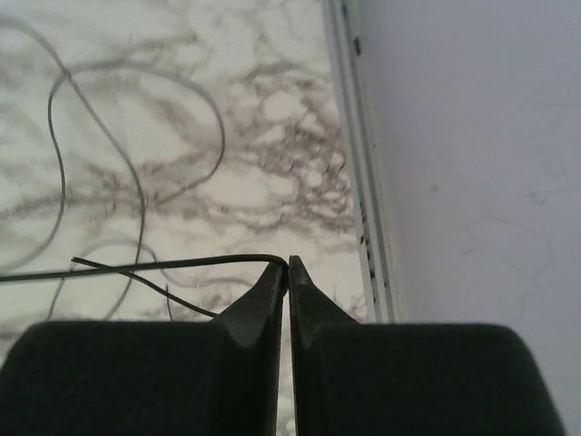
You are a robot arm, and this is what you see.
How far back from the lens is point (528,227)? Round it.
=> Its depth is about 33 cm.
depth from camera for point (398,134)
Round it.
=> Looks like 49 cm.
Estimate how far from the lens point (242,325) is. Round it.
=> Roughly 8 cm from the viewpoint.
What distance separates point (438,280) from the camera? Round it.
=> Point (438,280) sits about 44 cm away.
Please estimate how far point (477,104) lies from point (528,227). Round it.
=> Roughly 14 cm in a straight line.
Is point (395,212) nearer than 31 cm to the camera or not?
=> No
